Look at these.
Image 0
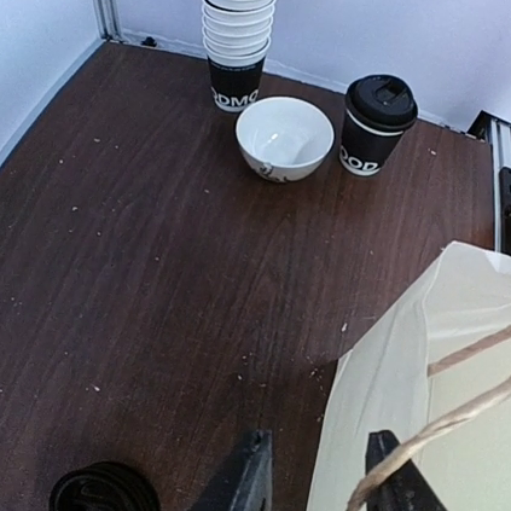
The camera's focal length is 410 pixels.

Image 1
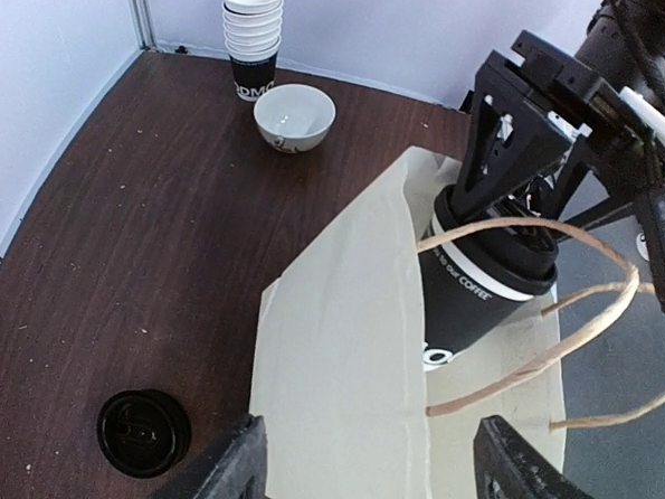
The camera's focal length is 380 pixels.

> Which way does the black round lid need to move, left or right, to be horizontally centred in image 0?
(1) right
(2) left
(2) left
